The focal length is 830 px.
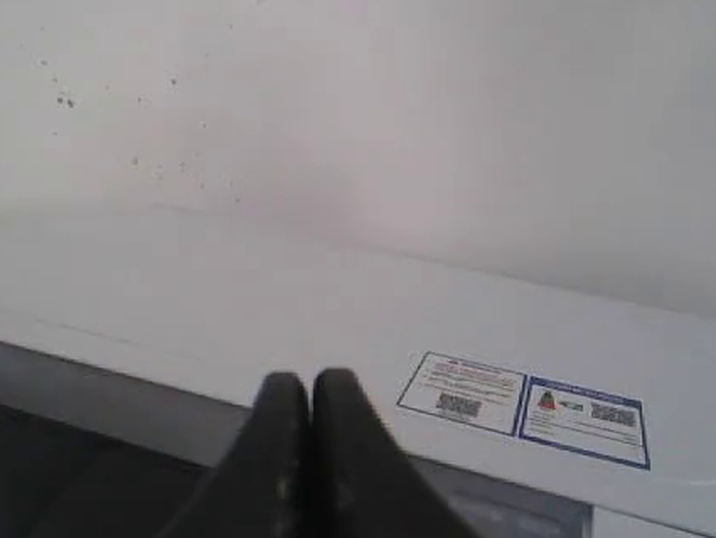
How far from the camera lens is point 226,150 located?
1.998 feet

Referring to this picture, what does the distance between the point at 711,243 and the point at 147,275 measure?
1.126 feet

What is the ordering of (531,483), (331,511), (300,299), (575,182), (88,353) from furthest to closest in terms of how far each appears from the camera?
(575,182) > (300,299) > (88,353) > (531,483) > (331,511)

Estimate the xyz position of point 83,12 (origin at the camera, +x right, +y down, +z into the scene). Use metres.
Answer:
(-0.209, -0.195, 0.613)

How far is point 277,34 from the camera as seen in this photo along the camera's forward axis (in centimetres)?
57.3

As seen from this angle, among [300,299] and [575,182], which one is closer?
[300,299]

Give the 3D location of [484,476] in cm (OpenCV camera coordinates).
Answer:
(4.3, 7.0, 29.3)

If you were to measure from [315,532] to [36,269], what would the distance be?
0.384m

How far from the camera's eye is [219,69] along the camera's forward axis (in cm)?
59.3

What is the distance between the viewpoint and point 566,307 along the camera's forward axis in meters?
0.521

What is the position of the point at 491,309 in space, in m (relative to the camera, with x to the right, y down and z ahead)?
(0.077, 0.023, 0.493)

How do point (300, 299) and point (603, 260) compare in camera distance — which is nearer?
point (300, 299)

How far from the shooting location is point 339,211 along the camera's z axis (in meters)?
0.596

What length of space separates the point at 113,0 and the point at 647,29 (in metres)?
0.375

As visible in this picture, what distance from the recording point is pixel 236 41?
0.584m

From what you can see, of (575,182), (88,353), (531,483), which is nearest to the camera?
(531,483)

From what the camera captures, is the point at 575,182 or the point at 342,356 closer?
the point at 342,356

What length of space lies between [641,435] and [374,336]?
0.432 ft

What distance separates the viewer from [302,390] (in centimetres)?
11.1

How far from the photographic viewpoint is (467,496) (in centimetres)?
29.1

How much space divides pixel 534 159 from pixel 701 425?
0.756 ft

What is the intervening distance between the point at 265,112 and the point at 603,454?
0.362m

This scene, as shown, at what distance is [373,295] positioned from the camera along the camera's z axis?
19.20 inches
